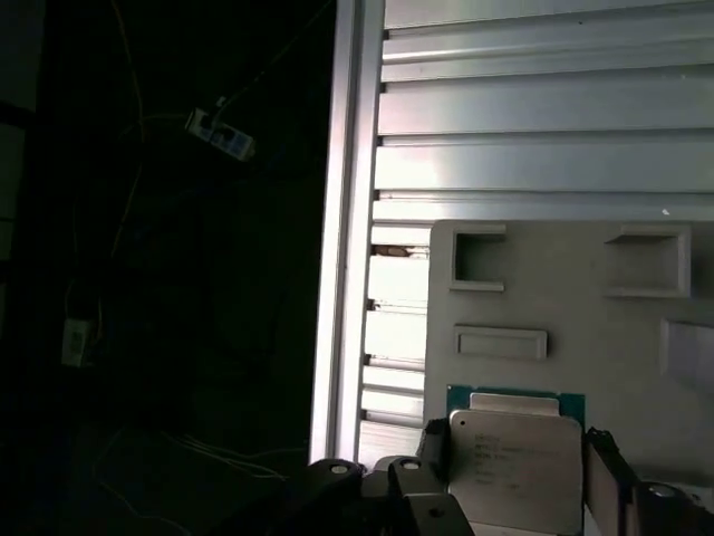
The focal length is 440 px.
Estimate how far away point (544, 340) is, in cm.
26.6
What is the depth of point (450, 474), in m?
0.149
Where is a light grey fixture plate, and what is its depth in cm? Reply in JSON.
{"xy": [551, 268], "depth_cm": 27.6}
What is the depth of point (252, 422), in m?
1.164
